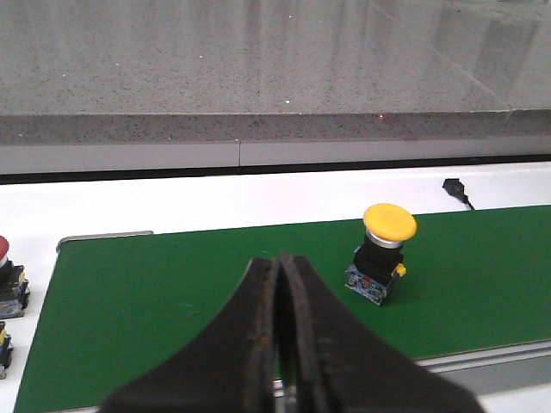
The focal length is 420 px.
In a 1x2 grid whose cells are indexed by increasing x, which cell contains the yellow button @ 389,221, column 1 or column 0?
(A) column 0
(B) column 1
(B) column 1
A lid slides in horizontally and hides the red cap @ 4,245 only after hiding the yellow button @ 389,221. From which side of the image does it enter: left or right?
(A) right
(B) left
(A) right
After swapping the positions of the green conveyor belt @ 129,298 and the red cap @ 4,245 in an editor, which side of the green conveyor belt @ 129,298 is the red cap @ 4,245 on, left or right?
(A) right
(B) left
(A) right
